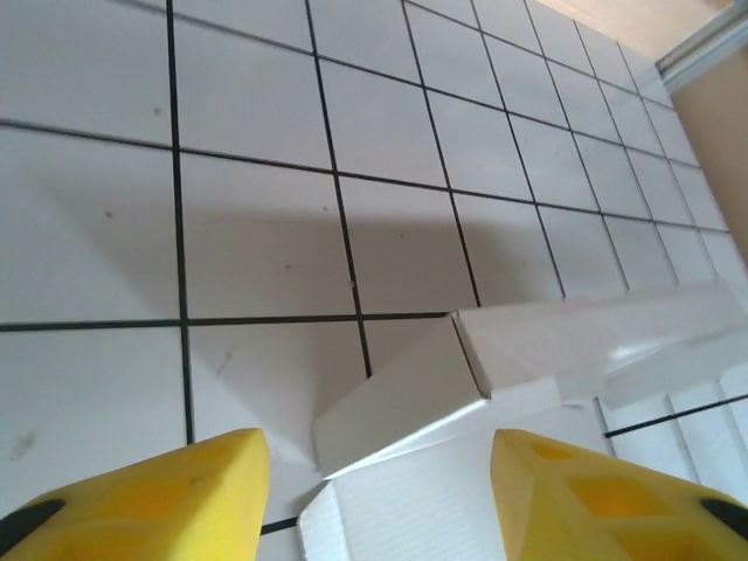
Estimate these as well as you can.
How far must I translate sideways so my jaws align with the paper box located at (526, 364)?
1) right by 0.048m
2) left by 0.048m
1) right by 0.048m
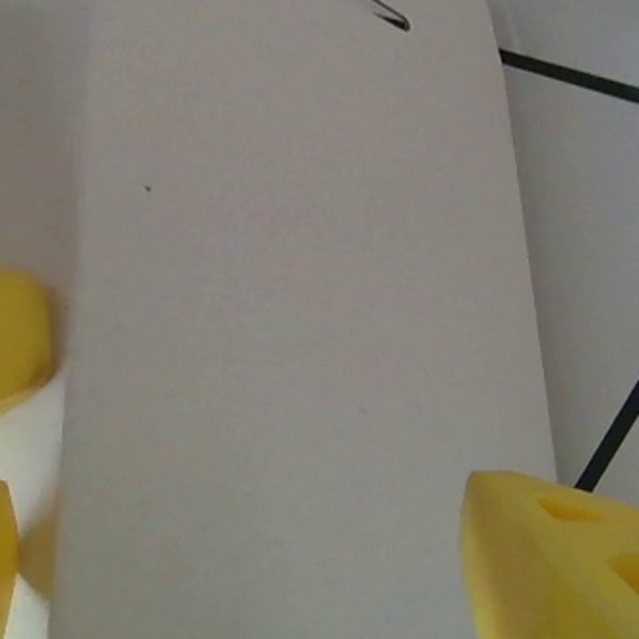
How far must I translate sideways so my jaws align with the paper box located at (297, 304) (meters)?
Right by 0.011m
